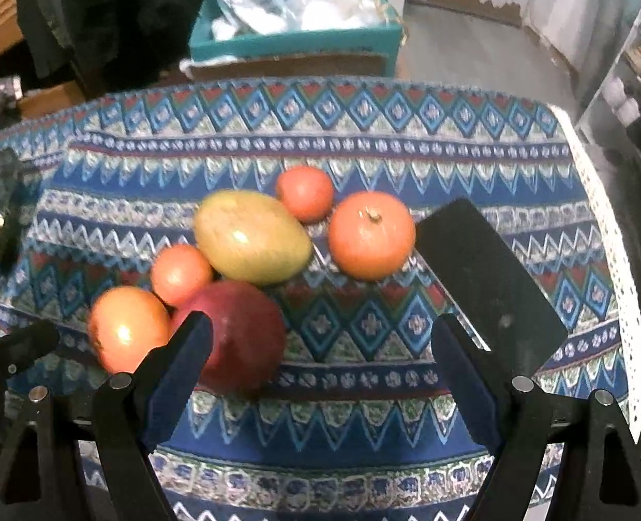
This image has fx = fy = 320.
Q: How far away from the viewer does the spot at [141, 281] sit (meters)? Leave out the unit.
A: 0.235
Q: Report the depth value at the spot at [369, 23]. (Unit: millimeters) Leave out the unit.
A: 411
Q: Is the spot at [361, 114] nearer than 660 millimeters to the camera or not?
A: yep
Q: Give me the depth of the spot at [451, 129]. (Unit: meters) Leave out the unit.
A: 0.285
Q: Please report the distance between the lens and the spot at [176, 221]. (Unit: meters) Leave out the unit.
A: 0.257
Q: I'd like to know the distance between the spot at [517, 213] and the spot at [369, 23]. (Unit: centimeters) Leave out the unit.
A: 39.2
